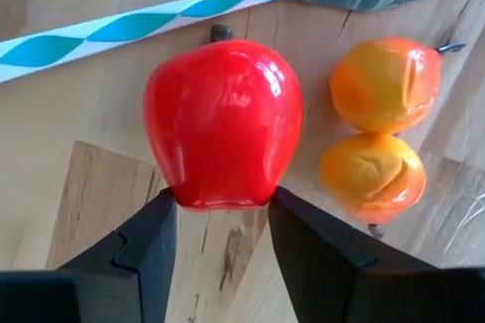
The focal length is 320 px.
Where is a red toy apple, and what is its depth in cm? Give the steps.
Pixel: (223, 96)
Edge pixels: (221, 41), (225, 207)
Size in pixels = √((225 - 221)² + (207 - 41)²) = 166 px
Actual size ≈ 4.8 cm
Distance from the camera = focal length × actual size / size in pixels = 320 × 4.8 / 166 = 9.3 cm
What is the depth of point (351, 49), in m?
0.108
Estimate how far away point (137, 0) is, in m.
0.120
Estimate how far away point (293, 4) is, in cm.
11.7
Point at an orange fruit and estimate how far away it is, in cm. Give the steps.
Pixel: (371, 165)
Edge pixels: (343, 139), (404, 209)
Size in pixels = √((404 - 343)² + (209 - 139)²) = 93 px
Actual size ≈ 3.0 cm
Distance from the camera = focal length × actual size / size in pixels = 320 × 3.0 / 93 = 10.3 cm
